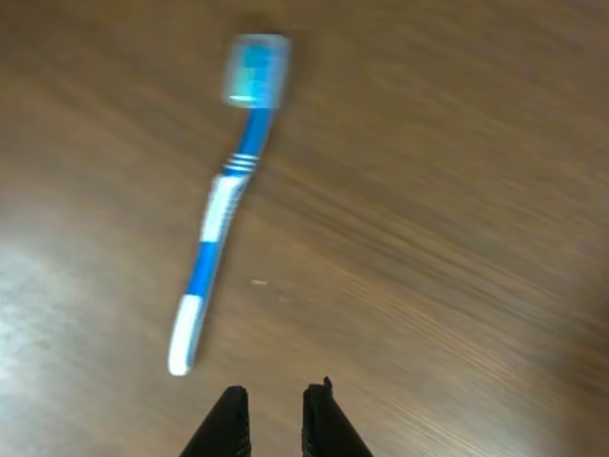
Operator: Depth reading at the spot at [104, 367]?
Robot: 11.1in
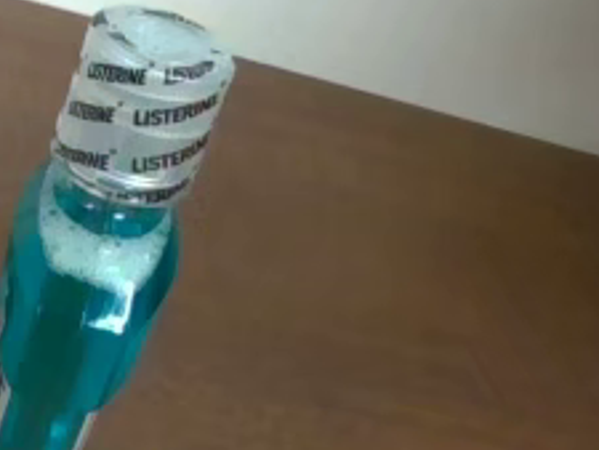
Operator: Depth reading at the spot at [432, 179]?
Robot: 23.5in
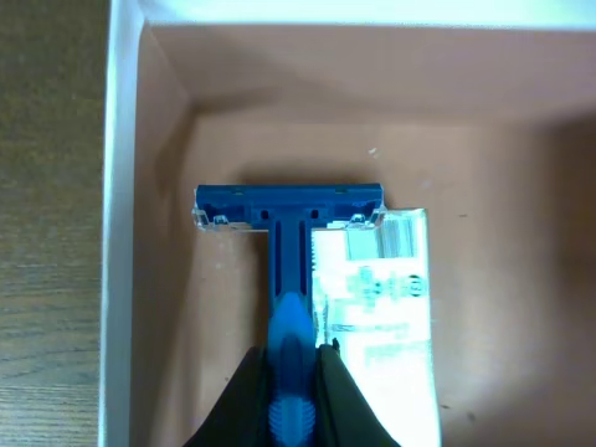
Operator: Depth reading at the spot at [376, 93]?
Robot: 5.5in
